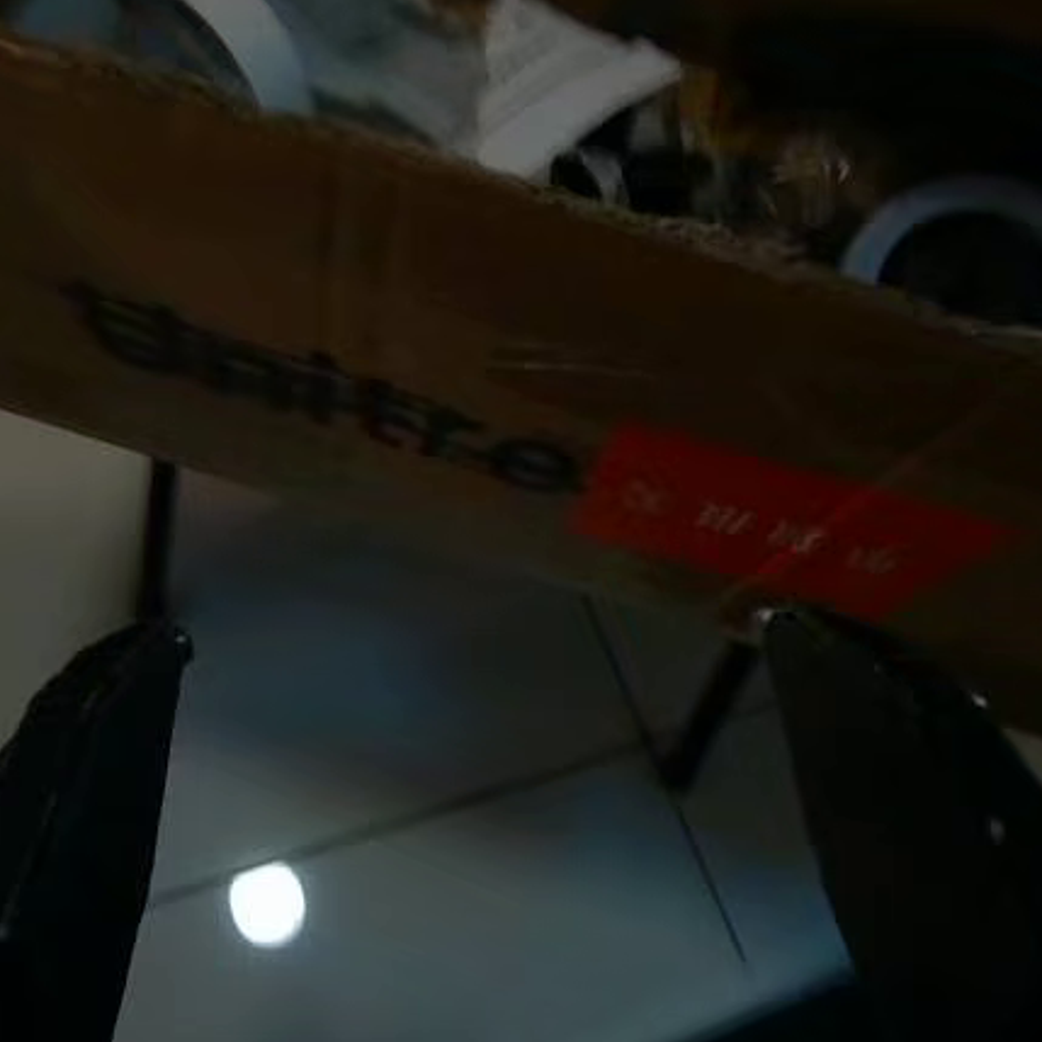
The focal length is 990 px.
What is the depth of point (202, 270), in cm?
26.1
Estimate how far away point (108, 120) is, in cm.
22.2
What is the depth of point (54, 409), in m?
0.372
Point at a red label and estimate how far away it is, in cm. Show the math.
Location: (797, 533)
Endpoints: (594, 476), (950, 575)
Apparent span = √((950 − 594)² + (575 − 476)²) = 370 px
Physical span ≈ 10.1 cm
Depth = focal length × physical span / apparent span = 990 × 10.1 / 370 = 27.0 cm
